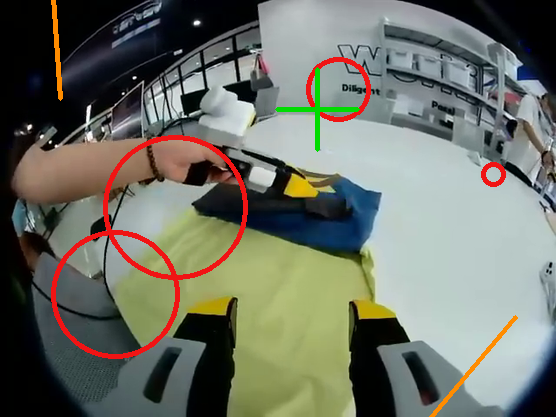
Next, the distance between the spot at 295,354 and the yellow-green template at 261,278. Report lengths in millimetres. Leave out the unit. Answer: 101
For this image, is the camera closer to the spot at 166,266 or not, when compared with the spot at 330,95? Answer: yes
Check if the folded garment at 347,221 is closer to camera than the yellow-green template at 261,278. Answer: no
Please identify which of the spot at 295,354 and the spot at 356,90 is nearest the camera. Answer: spot at 295,354
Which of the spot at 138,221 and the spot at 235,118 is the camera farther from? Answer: spot at 138,221
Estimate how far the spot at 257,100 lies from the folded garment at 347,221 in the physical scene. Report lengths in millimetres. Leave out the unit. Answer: 2353
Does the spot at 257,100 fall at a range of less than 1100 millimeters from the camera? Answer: no
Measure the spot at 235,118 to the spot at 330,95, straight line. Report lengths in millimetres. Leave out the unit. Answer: 2616
